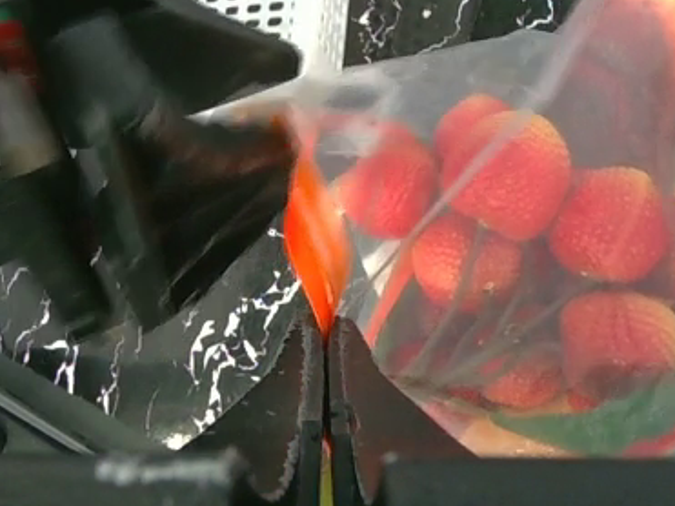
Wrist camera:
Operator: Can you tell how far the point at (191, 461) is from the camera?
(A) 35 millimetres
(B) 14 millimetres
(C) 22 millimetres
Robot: A
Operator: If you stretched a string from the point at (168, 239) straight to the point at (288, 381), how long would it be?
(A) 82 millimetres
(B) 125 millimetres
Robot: A
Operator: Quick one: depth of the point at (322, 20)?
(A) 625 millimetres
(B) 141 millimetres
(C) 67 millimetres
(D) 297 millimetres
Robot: D
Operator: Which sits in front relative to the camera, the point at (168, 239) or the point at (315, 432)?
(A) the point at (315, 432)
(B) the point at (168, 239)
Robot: A
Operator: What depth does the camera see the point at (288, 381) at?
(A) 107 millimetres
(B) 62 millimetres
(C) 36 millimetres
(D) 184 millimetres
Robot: A
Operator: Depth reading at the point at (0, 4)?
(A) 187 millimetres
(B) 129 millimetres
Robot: B
